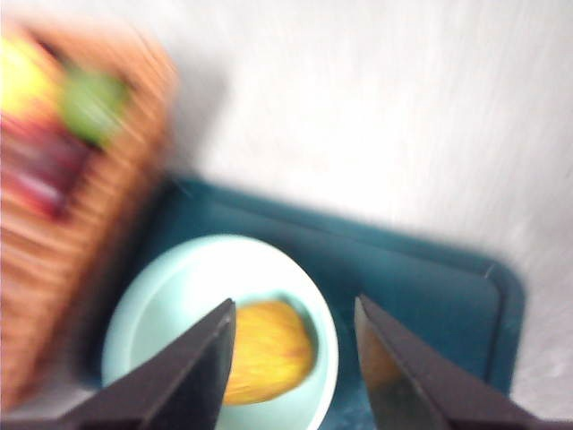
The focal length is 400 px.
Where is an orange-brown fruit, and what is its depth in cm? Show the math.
Position in the image: (266, 349)
Opposite edges: (266, 400), (280, 300)
Apparent span = √((280 - 266)² + (400 - 300)²) = 101 px
Physical span ≈ 5.3 cm
Depth = focal length × physical span / apparent span = 400 × 5.3 / 101 = 21.0 cm
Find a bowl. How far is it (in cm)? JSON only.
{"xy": [180, 304], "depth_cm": 25.0}
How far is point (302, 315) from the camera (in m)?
0.228
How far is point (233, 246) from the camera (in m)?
0.230
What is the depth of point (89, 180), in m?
0.273
